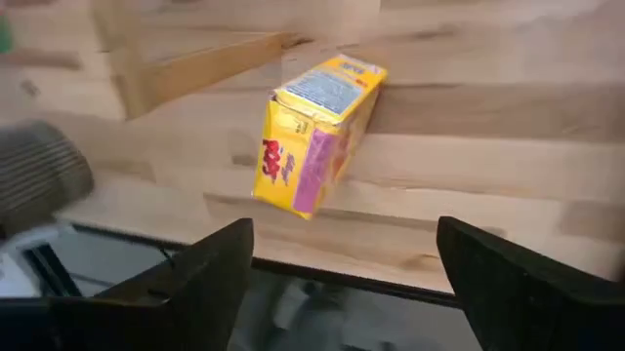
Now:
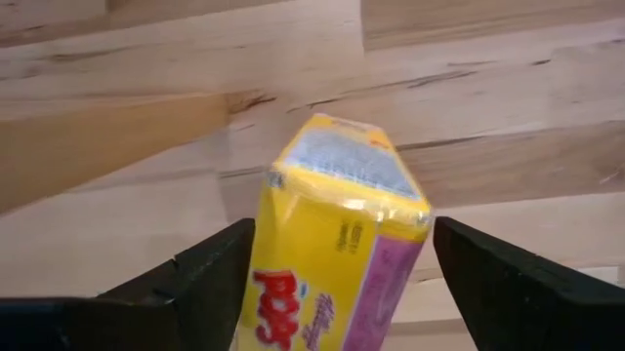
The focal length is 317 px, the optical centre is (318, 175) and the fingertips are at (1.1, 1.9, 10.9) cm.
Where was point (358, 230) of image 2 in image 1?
[306, 125]
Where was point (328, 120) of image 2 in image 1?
[339, 61]
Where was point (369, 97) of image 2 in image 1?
[381, 44]
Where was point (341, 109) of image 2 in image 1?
[360, 52]
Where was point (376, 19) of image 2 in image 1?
out of view
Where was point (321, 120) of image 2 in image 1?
[334, 61]
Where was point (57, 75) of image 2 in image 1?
[177, 12]
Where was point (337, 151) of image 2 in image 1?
[316, 86]
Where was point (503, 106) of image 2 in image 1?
[486, 61]
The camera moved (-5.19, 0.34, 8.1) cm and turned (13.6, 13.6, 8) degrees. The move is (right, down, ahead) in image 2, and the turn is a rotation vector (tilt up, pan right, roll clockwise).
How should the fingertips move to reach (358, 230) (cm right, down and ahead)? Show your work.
Same point in image 1: (306, 125)
Lens distortion: small
Without the rotation = (306, 125) rotated by (-13.6, -13.6, -8) degrees = (227, 208)
Parallax in x = 227 - 358 = -131 px
Pixels from centre = 227 - 318 = -91 px
Depth = (focal length * move right - pixels from centre * move ahead) / parallax = (317 * (-5.19) - (-91) * 8.1) / (-131) = (-1645.23 - (-737.1)) / (-131) = -908.13 / (-131) = 6.9 cm
Right of the camera = (x - centre x) * depth / focal length = (358 - 318) * 6.9 / 317 = 0.9 cm
Down from the camera = (y - centre y) * depth / focal length = (230 - 175) * 6.9 / 317 = 1.2 cm
From the fingertips = (right, down, depth) - fingertips = (0.9, 1.2, 6.9) - (1.1, 1.9, 10.9) = (-0.2, -0.7, -4.0) cm
Is that point where the fingertips would close? no
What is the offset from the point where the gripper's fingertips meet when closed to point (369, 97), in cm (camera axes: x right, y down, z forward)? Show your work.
Same point in image 1: (381, 44)
Lens distortion: small
Without the rotation = (381, 44) rotated by (-13.6, -13.6, -8) degrees = (291, 125)
Parallax in x = 291 - 369 = -78 px
Pixels from centre = 291 - 318 = -27 px
Depth = (focal length * move right - pixels from centre * move ahead) / parallax = (317 * (-5.19) - (-27) * 8.1) / (-78) = (-1645.23 - (-218.7)) / (-78) = -1426.53 / (-78) = 18.3 cm
Right of the camera = (x - centre x) * depth / focal length = (369 - 318) * 18.3 / 317 = 2.9 cm
Down from the camera = (y - centre y) * depth / focal length = (97 - 175) * 18.3 / 317 = -4.5 cm
From the fingertips = (right, down, depth) - fingertips = (2.9, -4.5, 18.3) - (1.1, 1.9, 10.9) = (1.8, -6.4, 7.4) cm
Is that point where the fingertips would close? no
